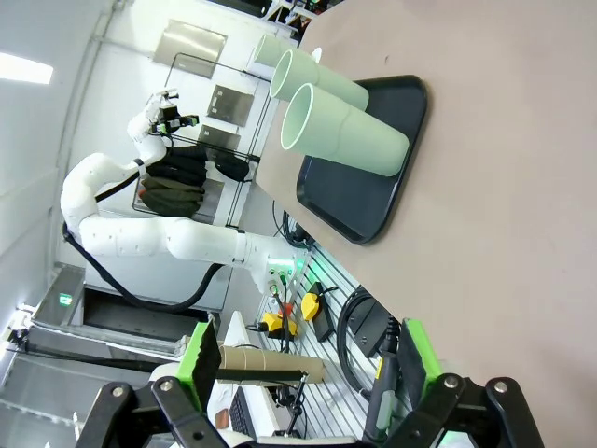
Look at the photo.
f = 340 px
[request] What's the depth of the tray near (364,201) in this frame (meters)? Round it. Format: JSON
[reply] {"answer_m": 0.51}
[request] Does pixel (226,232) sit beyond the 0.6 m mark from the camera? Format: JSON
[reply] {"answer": true}
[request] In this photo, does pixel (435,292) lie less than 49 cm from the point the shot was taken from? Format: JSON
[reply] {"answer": true}
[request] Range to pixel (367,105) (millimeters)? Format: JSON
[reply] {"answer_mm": 553}
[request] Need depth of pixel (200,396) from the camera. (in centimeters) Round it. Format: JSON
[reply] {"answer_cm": 11}
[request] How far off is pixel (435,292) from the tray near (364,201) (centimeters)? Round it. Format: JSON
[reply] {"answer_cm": 21}
